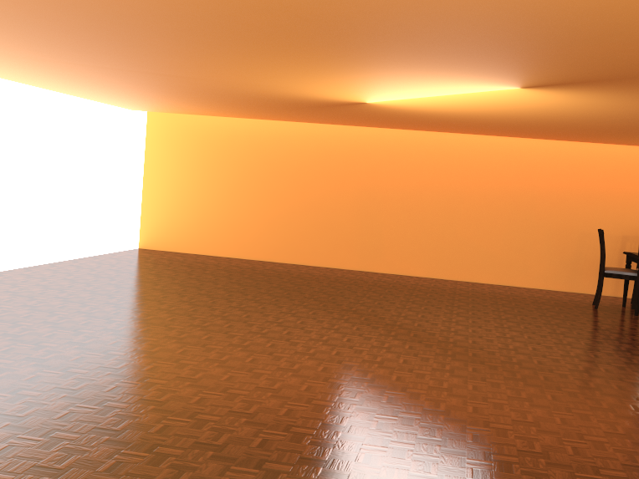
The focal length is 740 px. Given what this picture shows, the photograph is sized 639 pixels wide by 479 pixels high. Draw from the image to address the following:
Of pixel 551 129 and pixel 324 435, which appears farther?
pixel 551 129

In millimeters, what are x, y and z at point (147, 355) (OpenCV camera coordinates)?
(-963, 652, 4209)

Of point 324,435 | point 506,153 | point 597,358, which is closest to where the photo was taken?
point 324,435

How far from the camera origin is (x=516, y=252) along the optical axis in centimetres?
866

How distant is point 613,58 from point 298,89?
2.69 m

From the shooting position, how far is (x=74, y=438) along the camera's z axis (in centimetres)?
288

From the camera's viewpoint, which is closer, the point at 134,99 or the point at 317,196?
the point at 134,99

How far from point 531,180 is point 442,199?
1061 millimetres

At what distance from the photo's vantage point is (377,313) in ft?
20.2

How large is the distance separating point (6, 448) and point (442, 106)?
4110mm

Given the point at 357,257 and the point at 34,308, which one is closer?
the point at 34,308

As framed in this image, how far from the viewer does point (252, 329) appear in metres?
5.12

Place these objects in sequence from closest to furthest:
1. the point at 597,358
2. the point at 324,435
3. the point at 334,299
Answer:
the point at 324,435 → the point at 597,358 → the point at 334,299

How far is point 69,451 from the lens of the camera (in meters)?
2.74

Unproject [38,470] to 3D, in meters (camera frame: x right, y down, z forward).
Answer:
(-0.96, 0.78, 2.57)

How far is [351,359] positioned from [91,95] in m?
4.48

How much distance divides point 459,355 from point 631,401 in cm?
114

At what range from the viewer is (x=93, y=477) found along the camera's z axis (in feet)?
8.31

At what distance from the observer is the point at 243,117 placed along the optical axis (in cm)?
865

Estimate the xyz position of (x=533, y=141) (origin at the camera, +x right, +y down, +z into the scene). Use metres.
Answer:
(2.49, -1.14, 8.55)

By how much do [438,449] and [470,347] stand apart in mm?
2120

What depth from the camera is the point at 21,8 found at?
3373 millimetres

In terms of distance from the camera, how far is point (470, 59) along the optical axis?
3.64 meters
